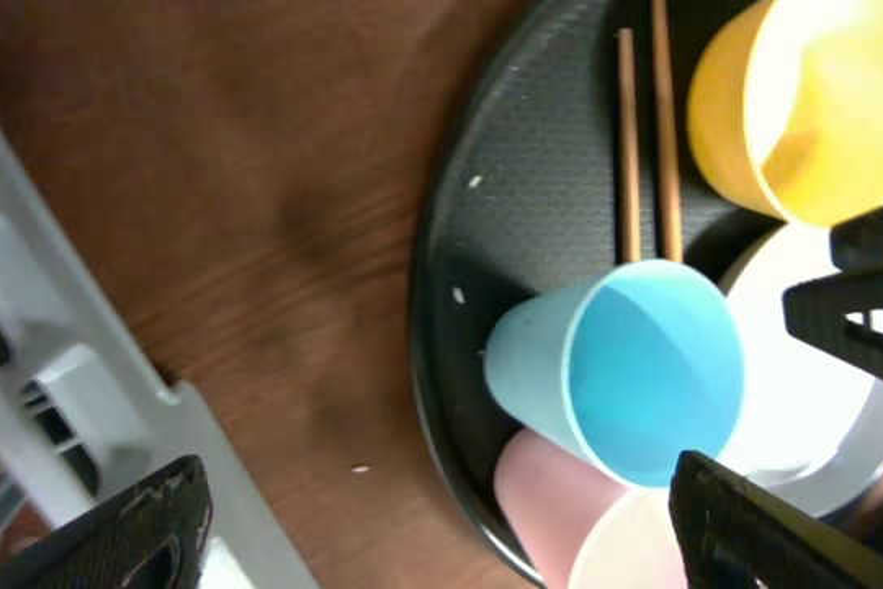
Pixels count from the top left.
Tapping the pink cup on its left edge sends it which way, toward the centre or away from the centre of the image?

away from the centre

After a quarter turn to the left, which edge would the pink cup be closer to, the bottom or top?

top

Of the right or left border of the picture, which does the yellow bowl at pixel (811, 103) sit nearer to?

right

